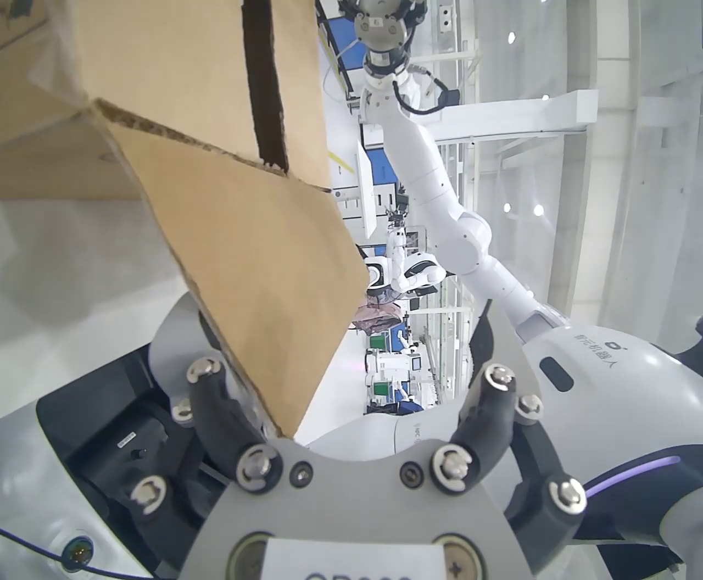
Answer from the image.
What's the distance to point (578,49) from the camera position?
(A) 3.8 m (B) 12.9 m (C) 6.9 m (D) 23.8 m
(A) 3.8 m
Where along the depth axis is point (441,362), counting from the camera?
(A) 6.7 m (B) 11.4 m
(A) 6.7 m
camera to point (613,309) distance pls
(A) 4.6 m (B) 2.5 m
(A) 4.6 m
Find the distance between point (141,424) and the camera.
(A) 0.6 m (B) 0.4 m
(A) 0.6 m
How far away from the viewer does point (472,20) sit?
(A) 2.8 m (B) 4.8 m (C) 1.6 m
(B) 4.8 m
